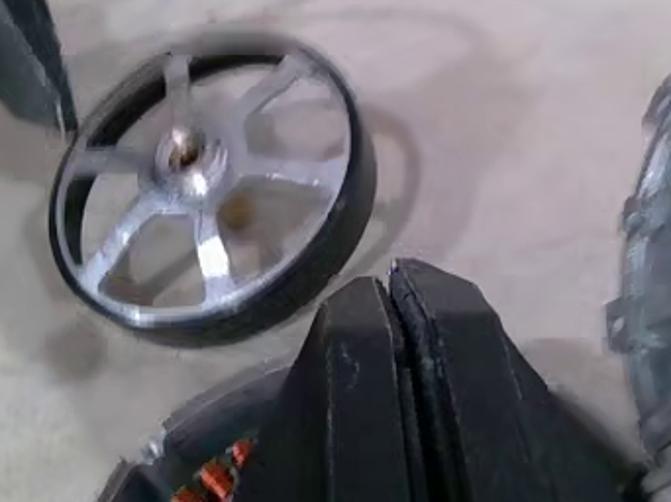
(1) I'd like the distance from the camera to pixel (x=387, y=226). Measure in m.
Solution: Around 0.200 m.
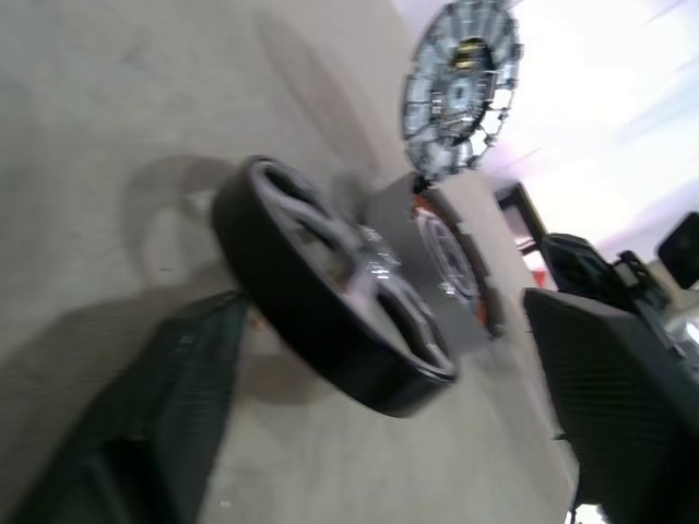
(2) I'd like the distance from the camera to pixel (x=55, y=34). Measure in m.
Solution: Around 0.118 m.
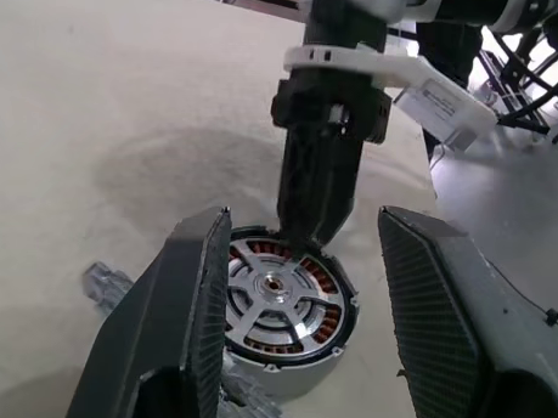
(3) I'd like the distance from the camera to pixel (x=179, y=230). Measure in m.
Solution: Around 0.089 m.
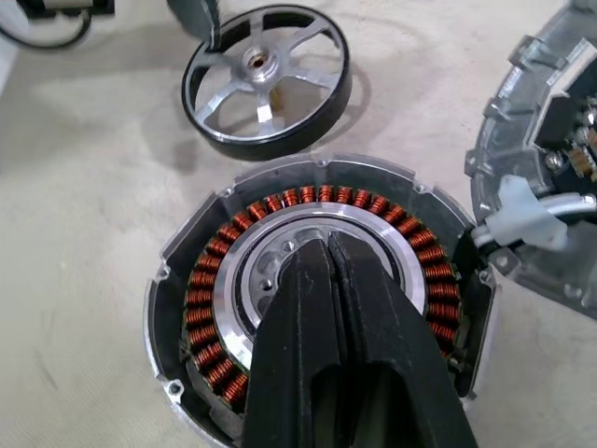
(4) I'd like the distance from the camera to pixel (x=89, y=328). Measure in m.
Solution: Around 0.138 m.
